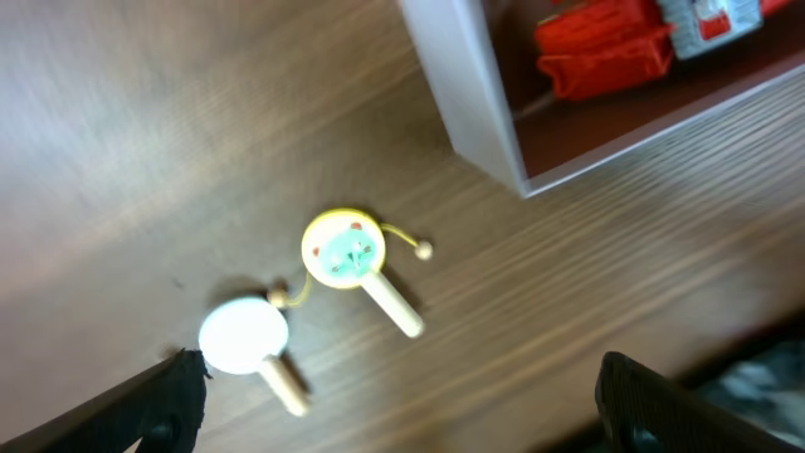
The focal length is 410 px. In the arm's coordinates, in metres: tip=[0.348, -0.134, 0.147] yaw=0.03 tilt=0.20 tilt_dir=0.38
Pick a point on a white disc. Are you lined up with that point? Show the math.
White disc: pixel (244, 329)
Where the gripper would land: (352, 183)
Error right in the picture ≈ -0.070 m
Error up in the picture ≈ -0.084 m
Picture right, in the arm's axes = (cos(yaw), sin(yaw)) = (cos(0.03), sin(0.03)) = (1.000, 0.030)
Picture up, in the arm's axes = (-sin(yaw), cos(yaw)) = (-0.030, 1.000)
Move = error right × picture right + error up × picture up = -0.070 × (1.000, 0.030) + (-0.084) × (-0.030, 1.000) = (-0.067, -0.086) m
Goal = tip + move = (0.348, -0.134) + (-0.067, -0.086) = (0.281, -0.220) m
Length of the move = √((-0.067)² + (-0.086)²) = 0.109 m
Lined up (within 0.02 m)? 0.109 ≥ 0.02, so no
